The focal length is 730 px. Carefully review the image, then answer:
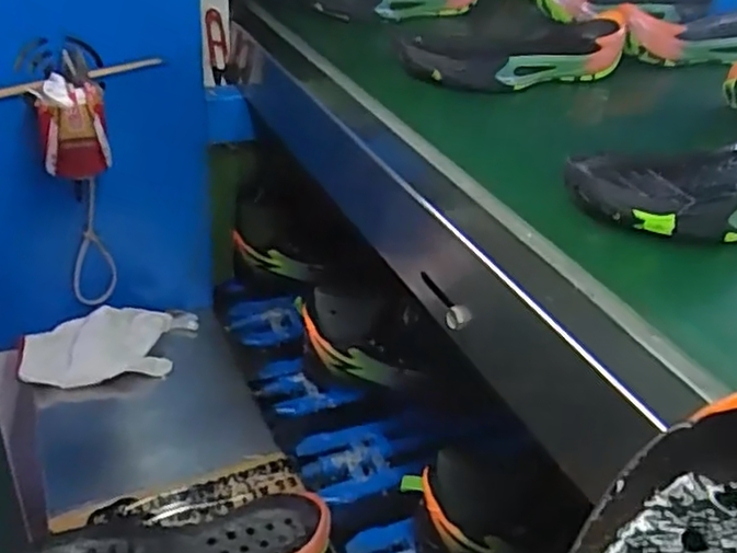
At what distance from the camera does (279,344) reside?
100.9cm

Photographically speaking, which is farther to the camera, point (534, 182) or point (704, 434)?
point (534, 182)

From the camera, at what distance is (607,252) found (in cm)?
50.8

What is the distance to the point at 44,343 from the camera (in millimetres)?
869

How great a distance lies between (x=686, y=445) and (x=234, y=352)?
815mm

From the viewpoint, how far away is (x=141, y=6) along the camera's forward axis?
96.1cm

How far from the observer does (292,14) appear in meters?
0.909

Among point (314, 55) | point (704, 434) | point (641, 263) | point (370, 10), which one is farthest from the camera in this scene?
point (370, 10)

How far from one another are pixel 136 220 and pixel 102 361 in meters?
0.314

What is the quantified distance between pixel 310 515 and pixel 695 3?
78.9 cm

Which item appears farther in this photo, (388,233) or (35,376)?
(35,376)

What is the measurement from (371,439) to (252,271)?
13.30 inches

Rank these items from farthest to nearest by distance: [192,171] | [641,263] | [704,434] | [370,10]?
1. [192,171]
2. [370,10]
3. [641,263]
4. [704,434]

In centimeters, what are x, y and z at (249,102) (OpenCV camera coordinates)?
(-14.5, -21.2, 87.4)

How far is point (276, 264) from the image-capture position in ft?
3.512

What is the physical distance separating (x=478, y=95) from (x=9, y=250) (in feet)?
1.883

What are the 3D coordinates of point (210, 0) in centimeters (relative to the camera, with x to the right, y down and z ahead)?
(-18.5, -32.4, 83.6)

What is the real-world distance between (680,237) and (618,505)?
292mm

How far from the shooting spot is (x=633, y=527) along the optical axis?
24.7 cm

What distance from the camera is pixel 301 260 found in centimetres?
106.9

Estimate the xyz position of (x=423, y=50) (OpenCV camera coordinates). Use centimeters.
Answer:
(5.3, -21.9, 69.6)

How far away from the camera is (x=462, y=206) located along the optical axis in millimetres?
520

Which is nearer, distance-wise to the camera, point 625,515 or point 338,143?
point 625,515
